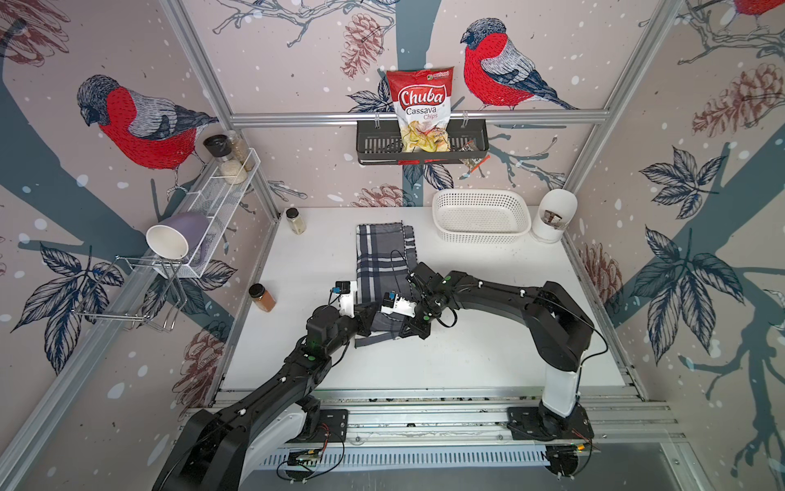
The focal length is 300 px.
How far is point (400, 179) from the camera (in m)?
1.176
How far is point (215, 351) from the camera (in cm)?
89.4
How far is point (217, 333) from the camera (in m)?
0.910
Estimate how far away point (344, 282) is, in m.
0.738
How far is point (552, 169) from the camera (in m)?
1.162
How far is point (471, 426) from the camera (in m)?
0.762
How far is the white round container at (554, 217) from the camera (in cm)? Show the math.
Real size ≈ 20.4 cm
Endpoints: (547, 244), (561, 190)
Size in the image = √((561 - 547)² + (244 - 190)²) = 56 px
Distance from the camera = focal length · real size / size in the image = 300 · 20.4 / 56 = 109.3 cm
